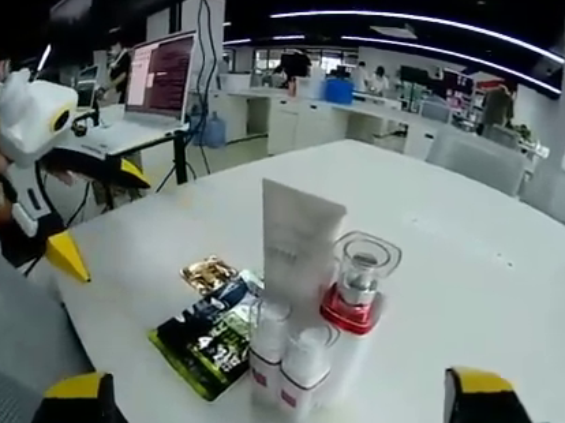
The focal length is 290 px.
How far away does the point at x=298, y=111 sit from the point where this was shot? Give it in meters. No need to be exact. 2.84
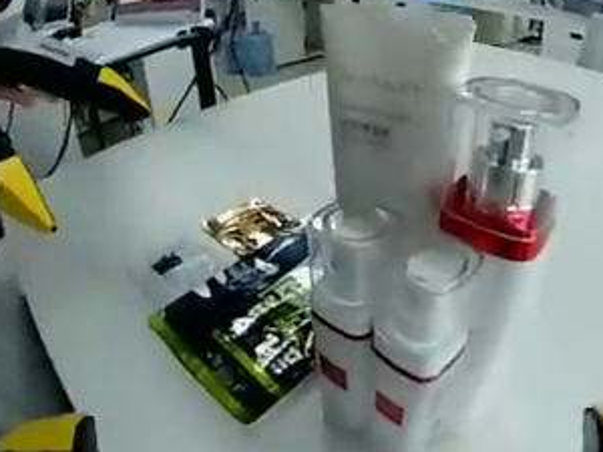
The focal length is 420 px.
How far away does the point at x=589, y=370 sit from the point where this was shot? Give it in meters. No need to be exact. 0.20
